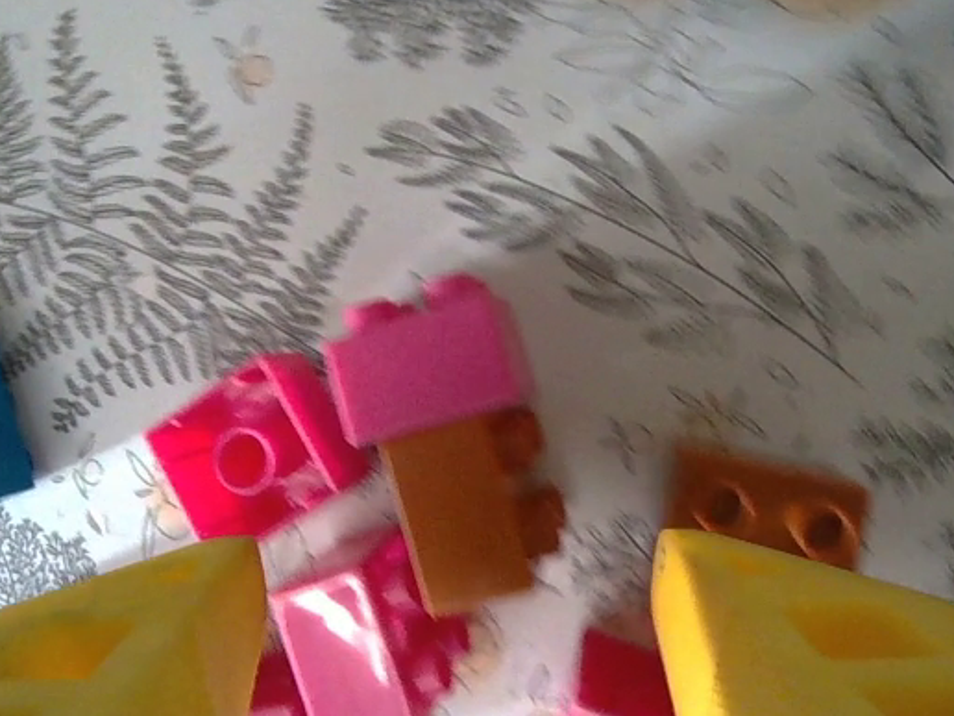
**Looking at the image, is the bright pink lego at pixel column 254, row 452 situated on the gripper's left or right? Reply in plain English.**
For alignment with the bright pink lego at pixel column 254, row 452, the direction of travel is left.

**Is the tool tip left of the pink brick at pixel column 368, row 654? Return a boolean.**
False

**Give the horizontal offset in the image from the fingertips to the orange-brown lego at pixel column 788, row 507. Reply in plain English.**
The side-to-side move that centers the gripper on the orange-brown lego at pixel column 788, row 507 is 0.056 m right.

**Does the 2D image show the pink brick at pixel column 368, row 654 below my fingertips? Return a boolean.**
True.

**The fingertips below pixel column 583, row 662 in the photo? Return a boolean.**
False.

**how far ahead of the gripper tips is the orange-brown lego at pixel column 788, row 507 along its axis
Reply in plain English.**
The gripper's remaining advance to be level with the orange-brown lego at pixel column 788, row 507 is 0.024 m.

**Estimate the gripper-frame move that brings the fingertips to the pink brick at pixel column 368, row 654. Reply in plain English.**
In the gripper's own frame, the offset from the fingertips to the pink brick at pixel column 368, row 654 is 0.015 m left, 0.039 m down and 0.018 m forward.

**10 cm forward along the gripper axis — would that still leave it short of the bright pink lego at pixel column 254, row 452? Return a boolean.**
False

